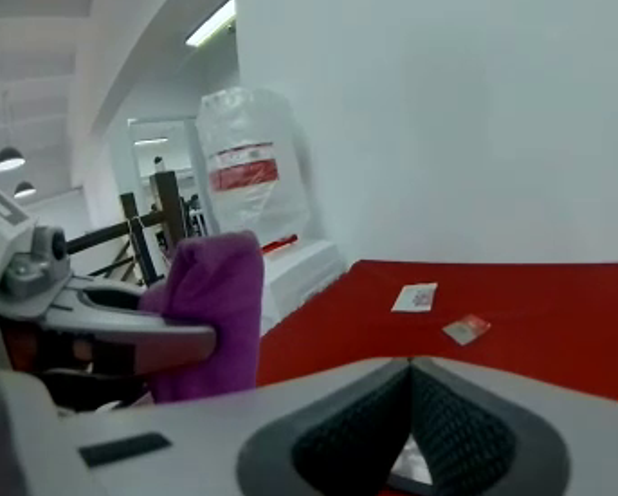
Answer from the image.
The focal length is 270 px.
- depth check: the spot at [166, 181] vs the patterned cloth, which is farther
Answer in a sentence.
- No patterned cloth in view, so I can't say.
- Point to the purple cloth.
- [208, 307]
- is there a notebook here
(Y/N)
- N
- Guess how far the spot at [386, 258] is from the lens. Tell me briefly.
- 82.8 cm from the camera.
